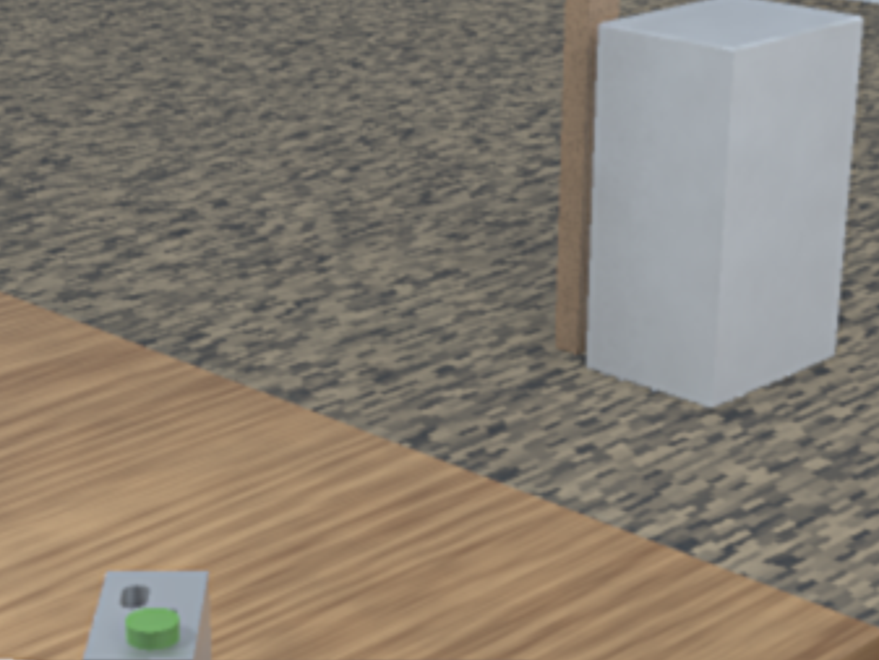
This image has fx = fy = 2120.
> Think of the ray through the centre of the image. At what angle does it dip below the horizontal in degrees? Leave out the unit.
19
